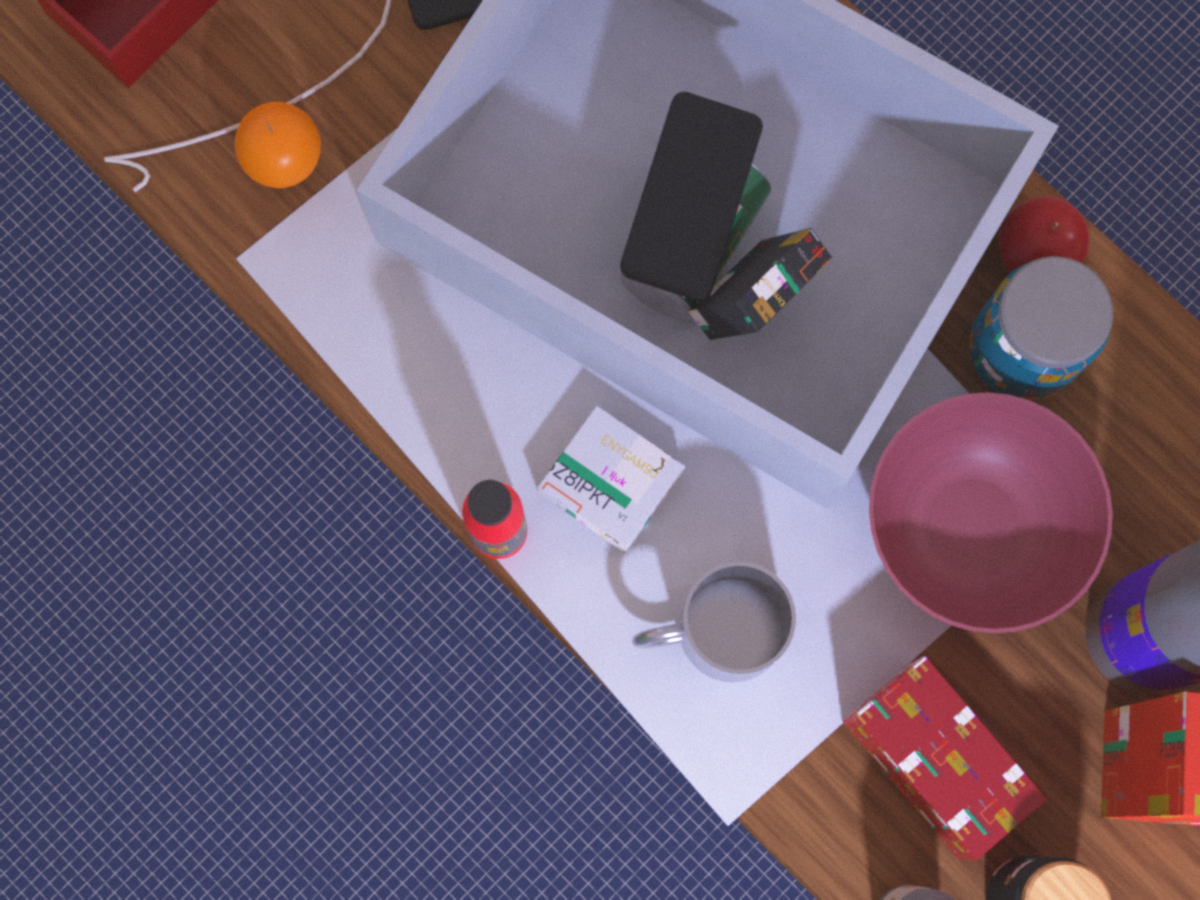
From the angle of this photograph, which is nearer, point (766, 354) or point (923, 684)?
point (923, 684)

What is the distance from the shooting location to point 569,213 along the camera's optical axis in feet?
4.806

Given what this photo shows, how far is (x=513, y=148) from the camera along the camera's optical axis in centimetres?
147.5

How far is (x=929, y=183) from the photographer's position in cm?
147.0

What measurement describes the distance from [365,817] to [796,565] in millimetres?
920

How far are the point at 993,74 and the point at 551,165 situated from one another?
1044 millimetres

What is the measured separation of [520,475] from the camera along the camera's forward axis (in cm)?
142.8

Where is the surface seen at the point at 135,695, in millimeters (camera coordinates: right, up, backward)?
(-534, -282, -2194)

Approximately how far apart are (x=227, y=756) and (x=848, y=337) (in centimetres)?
105.2

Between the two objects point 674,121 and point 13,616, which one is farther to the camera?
point 13,616

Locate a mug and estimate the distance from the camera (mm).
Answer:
(731,623), 1402 mm

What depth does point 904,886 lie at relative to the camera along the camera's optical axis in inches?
53.10

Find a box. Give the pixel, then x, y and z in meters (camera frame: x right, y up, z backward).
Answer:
[760,284], at (0.114, 0.117, -1.349)

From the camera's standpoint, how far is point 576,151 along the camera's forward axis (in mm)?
1475

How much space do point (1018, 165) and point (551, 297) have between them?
0.344 meters

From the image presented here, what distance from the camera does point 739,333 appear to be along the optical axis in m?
1.368

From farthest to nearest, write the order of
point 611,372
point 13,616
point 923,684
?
point 13,616
point 611,372
point 923,684

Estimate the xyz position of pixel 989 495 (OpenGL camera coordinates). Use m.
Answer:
(0.290, -0.034, -1.421)

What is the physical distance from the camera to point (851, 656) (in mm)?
1402
